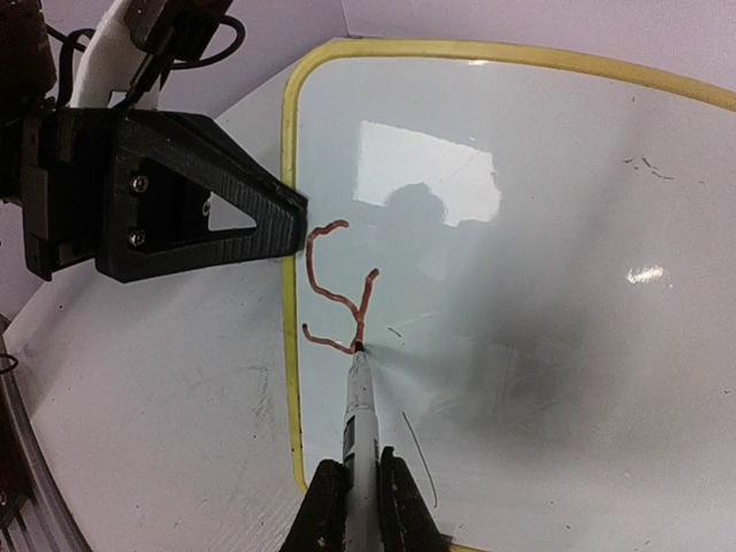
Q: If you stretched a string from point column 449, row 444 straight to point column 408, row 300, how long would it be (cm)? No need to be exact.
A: 6 centimetres
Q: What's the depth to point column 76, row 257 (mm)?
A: 129 millimetres
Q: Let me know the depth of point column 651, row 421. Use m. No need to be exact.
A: 0.11 metres
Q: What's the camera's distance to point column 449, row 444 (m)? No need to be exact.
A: 0.15 metres
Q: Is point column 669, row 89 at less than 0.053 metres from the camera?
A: no
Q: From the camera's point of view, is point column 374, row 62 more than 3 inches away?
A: yes
